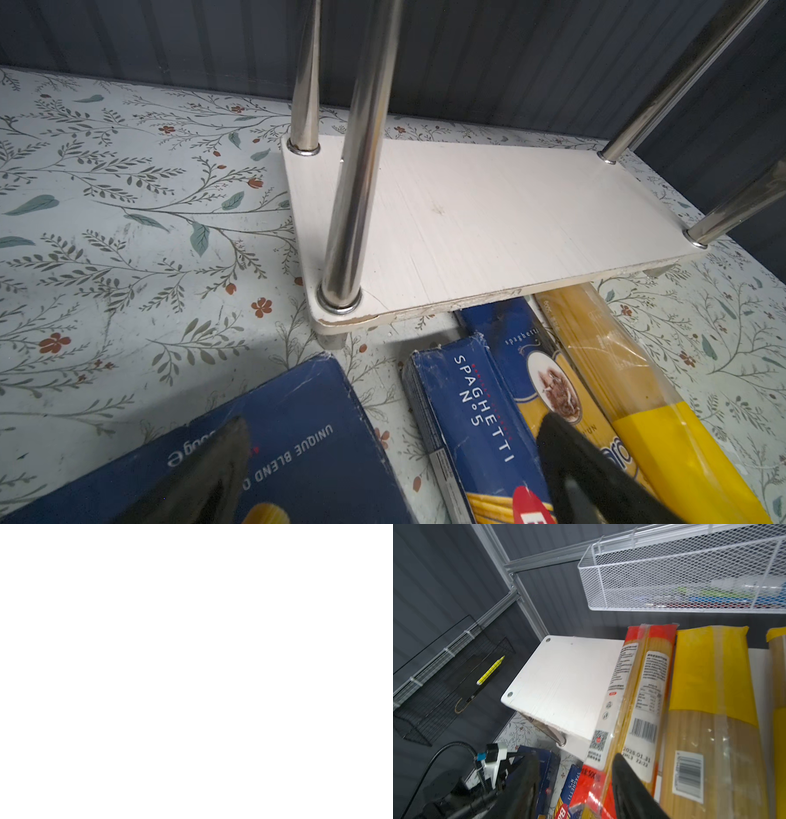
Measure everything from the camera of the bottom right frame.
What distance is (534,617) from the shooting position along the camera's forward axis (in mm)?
808

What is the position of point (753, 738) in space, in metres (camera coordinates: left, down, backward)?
(-0.158, 0.060, -0.175)

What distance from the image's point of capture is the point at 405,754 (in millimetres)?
498

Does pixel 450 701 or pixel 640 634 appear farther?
pixel 450 701

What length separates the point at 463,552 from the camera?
522 mm

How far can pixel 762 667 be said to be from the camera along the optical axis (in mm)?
234

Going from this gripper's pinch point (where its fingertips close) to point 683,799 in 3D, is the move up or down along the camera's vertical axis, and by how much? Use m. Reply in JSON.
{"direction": "down", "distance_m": 0.059}

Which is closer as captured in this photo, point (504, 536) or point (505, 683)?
point (504, 536)

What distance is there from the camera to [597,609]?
439 millimetres

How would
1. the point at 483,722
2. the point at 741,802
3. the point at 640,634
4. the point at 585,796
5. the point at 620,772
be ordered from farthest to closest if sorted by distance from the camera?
1. the point at 483,722
2. the point at 640,634
3. the point at 585,796
4. the point at 741,802
5. the point at 620,772

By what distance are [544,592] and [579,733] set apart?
1.998 feet

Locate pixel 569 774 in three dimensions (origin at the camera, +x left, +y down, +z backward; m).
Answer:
(0.064, 0.298, -0.514)

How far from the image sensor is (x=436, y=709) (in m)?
0.53

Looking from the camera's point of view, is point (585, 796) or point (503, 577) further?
point (503, 577)

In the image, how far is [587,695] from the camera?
290 mm

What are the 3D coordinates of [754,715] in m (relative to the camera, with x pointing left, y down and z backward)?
(-0.170, 0.043, -0.188)

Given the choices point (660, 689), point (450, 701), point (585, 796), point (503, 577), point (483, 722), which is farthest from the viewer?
point (483, 722)

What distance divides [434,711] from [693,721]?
28.75 inches

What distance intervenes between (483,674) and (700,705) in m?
0.59

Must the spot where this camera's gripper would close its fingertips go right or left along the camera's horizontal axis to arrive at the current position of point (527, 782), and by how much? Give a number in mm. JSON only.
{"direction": "left", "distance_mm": 17}

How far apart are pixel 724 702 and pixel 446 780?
0.51m

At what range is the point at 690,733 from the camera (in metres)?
0.19

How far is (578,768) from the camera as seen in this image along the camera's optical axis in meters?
0.52

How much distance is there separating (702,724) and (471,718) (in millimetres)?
788

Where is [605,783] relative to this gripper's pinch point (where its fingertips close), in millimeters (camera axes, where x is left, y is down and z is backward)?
(-26, 64, -87)

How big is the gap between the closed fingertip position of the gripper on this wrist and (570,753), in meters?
0.48

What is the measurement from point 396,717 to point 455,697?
5.94 inches
